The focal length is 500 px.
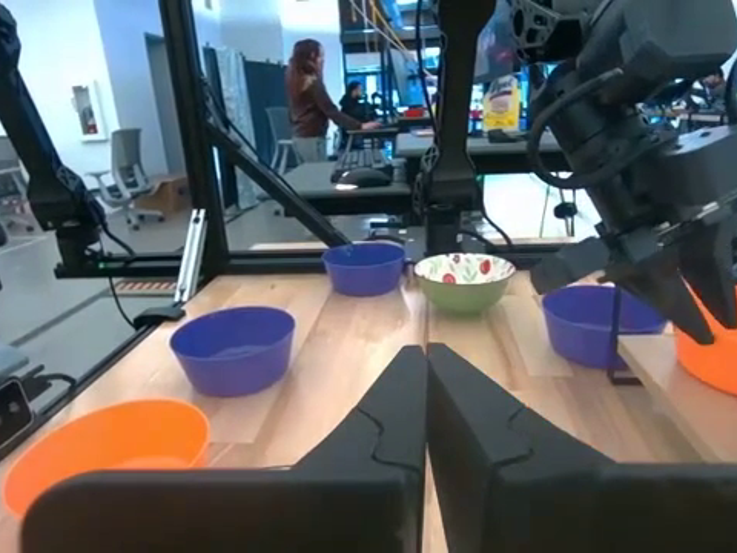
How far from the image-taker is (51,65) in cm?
413.0

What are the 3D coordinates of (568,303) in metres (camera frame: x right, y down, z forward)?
(0.217, 0.029, 0.536)

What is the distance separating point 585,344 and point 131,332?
557mm

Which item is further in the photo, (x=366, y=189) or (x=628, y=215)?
(x=366, y=189)

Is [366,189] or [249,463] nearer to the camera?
[249,463]

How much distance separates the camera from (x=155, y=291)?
80.9 cm

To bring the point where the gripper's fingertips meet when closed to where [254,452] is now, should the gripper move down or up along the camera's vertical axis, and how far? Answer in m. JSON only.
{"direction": "down", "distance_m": 0.115}

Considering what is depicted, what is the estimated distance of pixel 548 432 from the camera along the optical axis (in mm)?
67

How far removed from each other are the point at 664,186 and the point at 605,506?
324mm

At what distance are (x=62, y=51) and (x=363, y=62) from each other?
2.449 metres

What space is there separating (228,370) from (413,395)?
1.281 feet

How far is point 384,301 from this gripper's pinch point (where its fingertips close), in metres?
0.544

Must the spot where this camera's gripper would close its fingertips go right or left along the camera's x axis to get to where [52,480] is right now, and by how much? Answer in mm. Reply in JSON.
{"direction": "left", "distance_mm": 218}

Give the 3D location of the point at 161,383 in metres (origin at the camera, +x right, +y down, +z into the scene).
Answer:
(-0.201, 0.104, 0.489)

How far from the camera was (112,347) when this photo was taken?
0.621 m

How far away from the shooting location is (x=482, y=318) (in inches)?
22.90

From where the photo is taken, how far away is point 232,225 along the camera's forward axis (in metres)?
0.865

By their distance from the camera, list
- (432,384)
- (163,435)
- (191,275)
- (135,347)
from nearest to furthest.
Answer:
(432,384)
(163,435)
(135,347)
(191,275)

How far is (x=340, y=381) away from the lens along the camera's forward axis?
47.2cm

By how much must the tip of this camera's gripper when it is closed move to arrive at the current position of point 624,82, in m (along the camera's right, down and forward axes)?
(0.137, -0.133, 0.179)

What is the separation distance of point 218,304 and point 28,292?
320.5 centimetres

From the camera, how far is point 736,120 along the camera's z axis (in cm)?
28.7

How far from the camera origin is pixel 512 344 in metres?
0.520

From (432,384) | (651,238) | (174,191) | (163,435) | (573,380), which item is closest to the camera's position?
(432,384)

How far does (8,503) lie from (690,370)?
457 millimetres

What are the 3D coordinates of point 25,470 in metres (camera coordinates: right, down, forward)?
(-0.212, 0.120, 0.309)

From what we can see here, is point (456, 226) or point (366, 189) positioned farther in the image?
point (366, 189)
